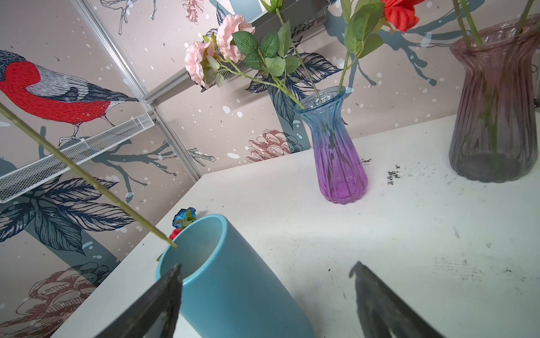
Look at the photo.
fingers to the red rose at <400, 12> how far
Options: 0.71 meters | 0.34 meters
0.34 meters
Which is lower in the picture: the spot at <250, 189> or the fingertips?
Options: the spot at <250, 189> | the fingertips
the fingertips
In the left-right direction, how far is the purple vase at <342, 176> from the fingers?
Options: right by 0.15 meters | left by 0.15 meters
right by 0.15 meters
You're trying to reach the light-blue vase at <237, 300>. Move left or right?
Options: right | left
left
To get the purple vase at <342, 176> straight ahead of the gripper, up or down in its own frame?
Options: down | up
down
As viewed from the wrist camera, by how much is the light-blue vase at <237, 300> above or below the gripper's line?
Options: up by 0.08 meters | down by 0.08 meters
down by 0.08 meters
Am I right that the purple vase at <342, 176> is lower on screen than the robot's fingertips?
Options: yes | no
no
